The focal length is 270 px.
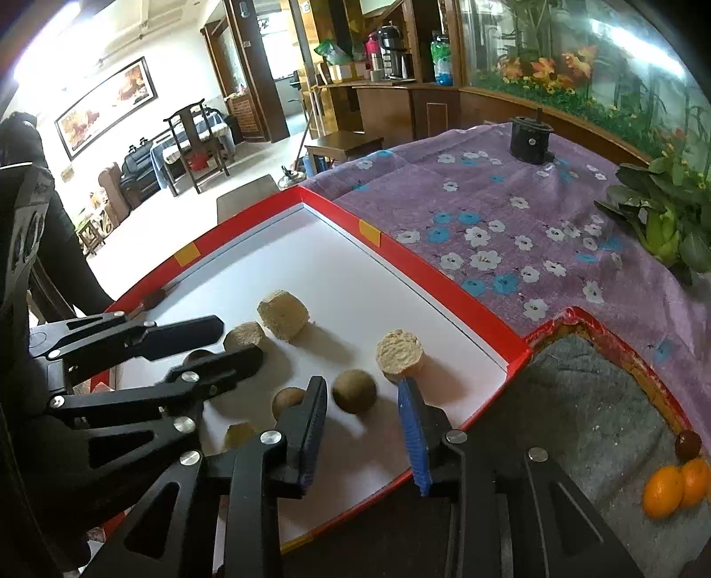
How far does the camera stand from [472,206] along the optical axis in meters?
0.237

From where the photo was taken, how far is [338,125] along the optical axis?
1.652 metres

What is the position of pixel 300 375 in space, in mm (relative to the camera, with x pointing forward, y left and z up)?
(149, 33, -33)

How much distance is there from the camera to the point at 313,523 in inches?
3.94

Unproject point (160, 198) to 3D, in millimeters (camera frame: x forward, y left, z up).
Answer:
(2639, 2581, 1536)

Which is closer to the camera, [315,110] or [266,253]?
[266,253]

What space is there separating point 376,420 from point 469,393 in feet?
0.162

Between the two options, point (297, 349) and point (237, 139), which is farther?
point (237, 139)

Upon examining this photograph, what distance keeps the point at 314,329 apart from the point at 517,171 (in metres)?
0.326

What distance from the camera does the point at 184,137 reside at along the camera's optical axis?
196.2 cm

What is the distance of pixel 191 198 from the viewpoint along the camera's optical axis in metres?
2.286

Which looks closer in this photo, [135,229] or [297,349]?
[297,349]

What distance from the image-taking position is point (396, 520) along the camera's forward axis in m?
0.099

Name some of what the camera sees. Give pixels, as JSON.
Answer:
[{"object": "grey liner", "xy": [591, 400]}, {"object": "dark red fruit", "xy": [688, 445]}]

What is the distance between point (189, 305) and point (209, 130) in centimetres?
301.4

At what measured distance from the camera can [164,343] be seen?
121mm

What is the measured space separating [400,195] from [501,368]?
0.672 ft

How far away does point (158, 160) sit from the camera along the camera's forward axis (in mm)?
2082
